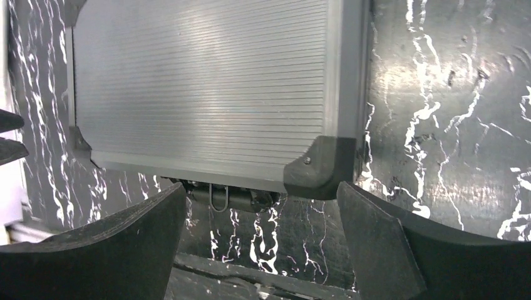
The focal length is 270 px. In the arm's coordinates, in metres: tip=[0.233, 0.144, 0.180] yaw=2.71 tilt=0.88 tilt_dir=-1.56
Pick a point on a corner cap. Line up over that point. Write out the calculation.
Corner cap: pixel (316, 165)
Going straight down, the gripper lands at: (299, 170)
Gap right in the image ~ 0.014 m
Gap up in the image ~ 0.004 m
Image right, in the arm's axes = (cos(yaw), sin(yaw)) = (cos(2.71), sin(2.71)) = (-0.908, 0.418)
Image up, in the arm's axes = (-sin(yaw), cos(yaw)) = (-0.418, -0.908)
Move = gap right * image right + gap up * image up = 0.014 * (-0.908, 0.418) + 0.004 * (-0.418, -0.908) = (-0.014, 0.002) m
Target = tip + move = (0.233, 0.144) + (-0.014, 0.002) = (0.219, 0.146) m
Distance to move = sqrt((-0.014)**2 + 0.002**2) = 0.014 m
Lined up already (within 0.02 m)? 0.014 < 0.02, so yes
